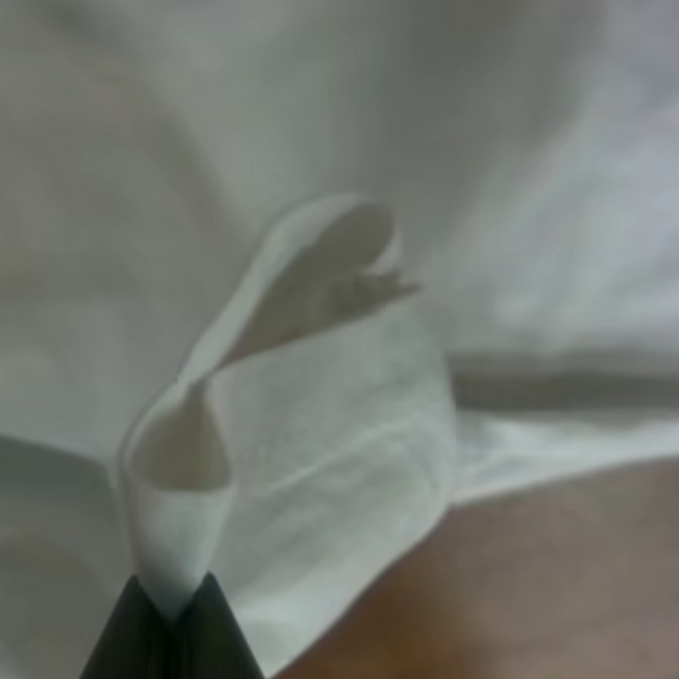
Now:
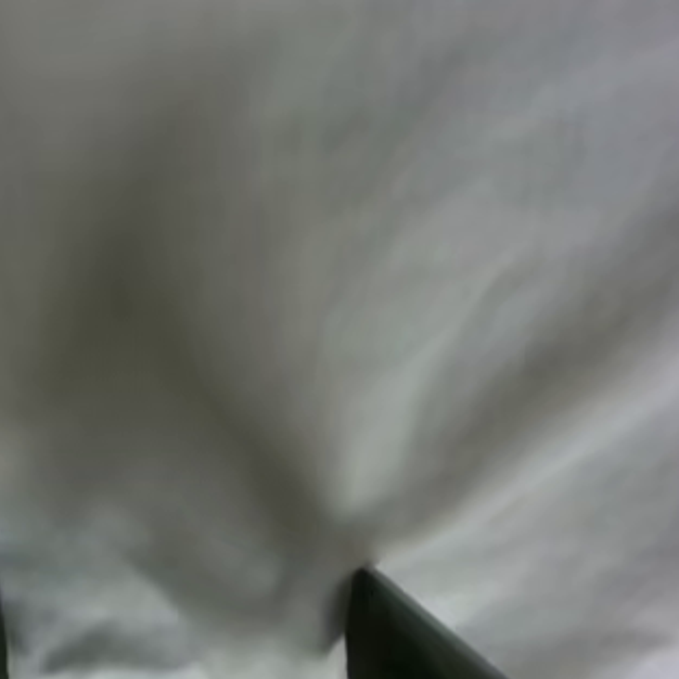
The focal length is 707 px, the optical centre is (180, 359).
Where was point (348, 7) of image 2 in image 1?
out of view
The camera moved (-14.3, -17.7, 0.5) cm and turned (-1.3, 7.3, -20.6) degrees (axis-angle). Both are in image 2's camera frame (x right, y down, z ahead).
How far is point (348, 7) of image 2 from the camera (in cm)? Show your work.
Match in image 1: out of view, so can't triangulate
Estimated depth ≈ 6.9 cm
